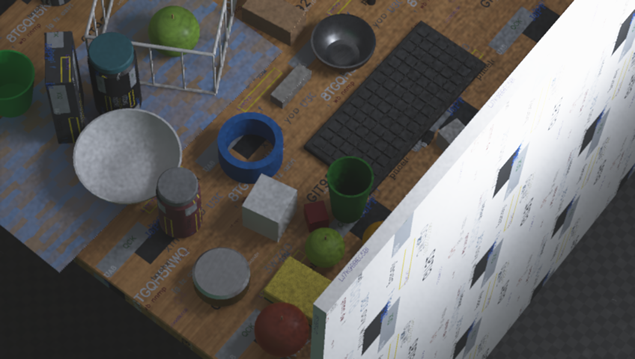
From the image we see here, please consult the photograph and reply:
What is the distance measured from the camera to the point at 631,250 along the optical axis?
3374mm

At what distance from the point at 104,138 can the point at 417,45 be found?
0.519m

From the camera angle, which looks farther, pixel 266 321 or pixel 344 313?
pixel 266 321

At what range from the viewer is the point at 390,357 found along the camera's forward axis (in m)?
2.467

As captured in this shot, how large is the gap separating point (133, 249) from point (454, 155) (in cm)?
64.1

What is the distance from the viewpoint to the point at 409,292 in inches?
90.92

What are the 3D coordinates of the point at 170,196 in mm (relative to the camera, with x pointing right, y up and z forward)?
(-213, -24, 2448)

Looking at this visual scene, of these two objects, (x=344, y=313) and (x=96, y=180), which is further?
(x=96, y=180)

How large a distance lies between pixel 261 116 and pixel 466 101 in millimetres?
330

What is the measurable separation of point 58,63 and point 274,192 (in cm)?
36.9

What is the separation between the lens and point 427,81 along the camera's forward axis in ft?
8.757

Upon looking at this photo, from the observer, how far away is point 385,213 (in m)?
2.575

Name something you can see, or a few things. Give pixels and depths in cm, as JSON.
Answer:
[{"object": "can", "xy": [221, 277], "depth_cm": 248.0}, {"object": "block", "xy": [290, 86], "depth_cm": 265.4}]

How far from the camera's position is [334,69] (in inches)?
104.63

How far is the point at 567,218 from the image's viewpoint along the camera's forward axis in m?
3.096

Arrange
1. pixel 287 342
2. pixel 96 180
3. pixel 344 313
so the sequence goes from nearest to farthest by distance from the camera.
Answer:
pixel 344 313, pixel 287 342, pixel 96 180

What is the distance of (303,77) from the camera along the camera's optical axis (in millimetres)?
2662

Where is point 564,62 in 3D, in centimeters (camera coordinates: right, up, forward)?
(33.1, 15.7, 227.6)
